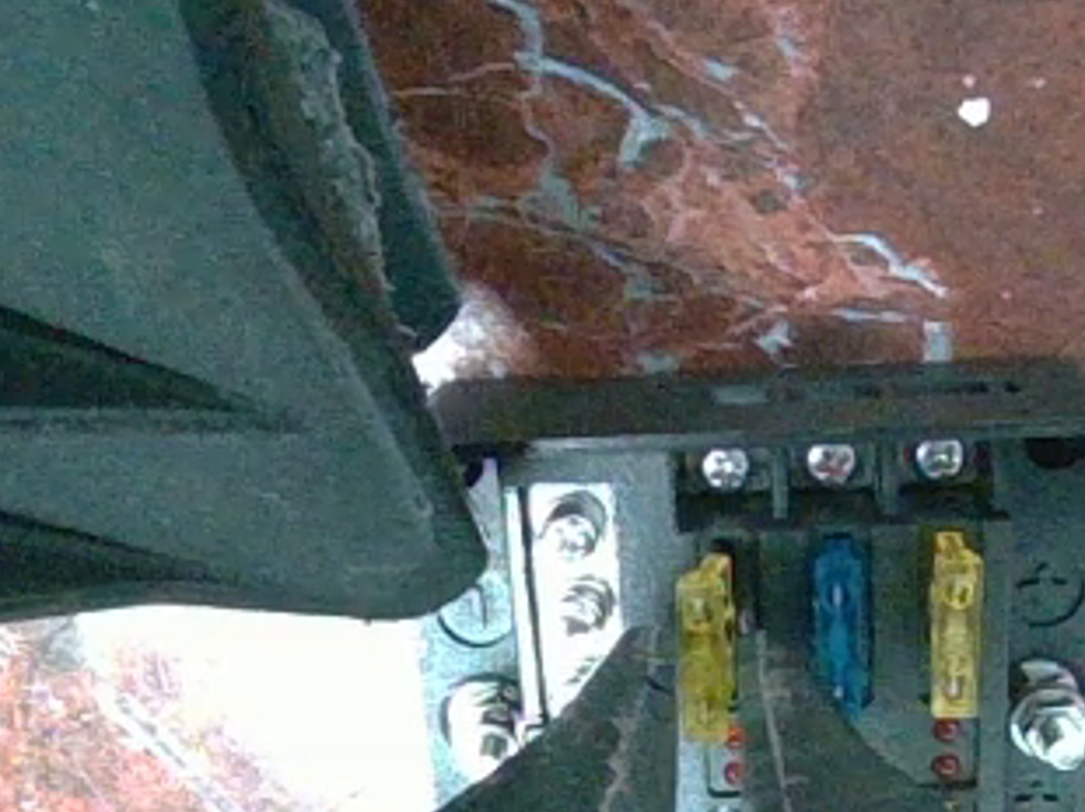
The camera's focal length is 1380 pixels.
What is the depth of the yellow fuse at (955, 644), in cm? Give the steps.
Physical size ≈ 2.1 cm
Endpoints: (955, 533), (955, 715)
Apparent size = 715 - 533 = 182 px
Depth = focal length * physical size / apparent size = 1380 * 2.1 / 182 = 15.9 cm
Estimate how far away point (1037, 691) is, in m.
0.16
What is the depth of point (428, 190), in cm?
16.8
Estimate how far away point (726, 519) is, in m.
0.16
